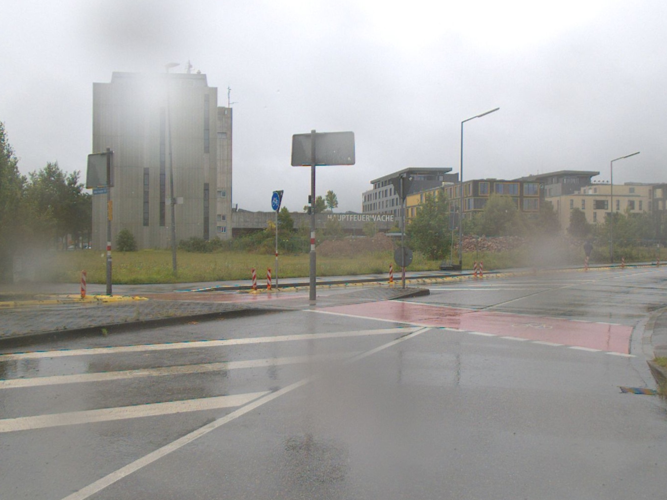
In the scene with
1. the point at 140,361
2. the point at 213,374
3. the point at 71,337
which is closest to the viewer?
the point at 213,374

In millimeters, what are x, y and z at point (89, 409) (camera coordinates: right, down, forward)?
(-2276, 1422, 7497)

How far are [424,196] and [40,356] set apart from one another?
1954 inches

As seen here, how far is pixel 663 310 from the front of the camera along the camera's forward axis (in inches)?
746

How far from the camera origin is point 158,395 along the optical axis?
27.2 ft

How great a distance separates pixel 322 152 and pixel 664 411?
45.3ft

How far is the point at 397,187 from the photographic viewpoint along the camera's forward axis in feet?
79.5

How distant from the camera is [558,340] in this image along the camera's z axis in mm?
13798

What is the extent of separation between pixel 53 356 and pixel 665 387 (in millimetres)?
7831

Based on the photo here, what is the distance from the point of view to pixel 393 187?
24.3 metres

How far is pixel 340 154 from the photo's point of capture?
20.5 meters

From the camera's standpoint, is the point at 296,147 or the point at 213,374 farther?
the point at 296,147

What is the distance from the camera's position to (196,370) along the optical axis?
9896 mm

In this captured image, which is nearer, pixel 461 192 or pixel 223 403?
pixel 223 403

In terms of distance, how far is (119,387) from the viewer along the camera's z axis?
858cm

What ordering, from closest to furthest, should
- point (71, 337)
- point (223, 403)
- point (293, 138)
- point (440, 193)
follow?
point (223, 403) < point (71, 337) < point (293, 138) < point (440, 193)

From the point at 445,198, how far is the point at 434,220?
1.66m

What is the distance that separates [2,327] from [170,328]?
3.60 metres

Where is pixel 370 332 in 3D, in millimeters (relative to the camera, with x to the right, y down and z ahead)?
(666, 1416, 14385)

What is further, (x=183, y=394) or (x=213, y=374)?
(x=213, y=374)

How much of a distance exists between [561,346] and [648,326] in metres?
4.02

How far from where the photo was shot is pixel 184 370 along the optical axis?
9851mm

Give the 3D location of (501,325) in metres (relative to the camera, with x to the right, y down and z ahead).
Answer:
(3.35, 1.44, 15.88)
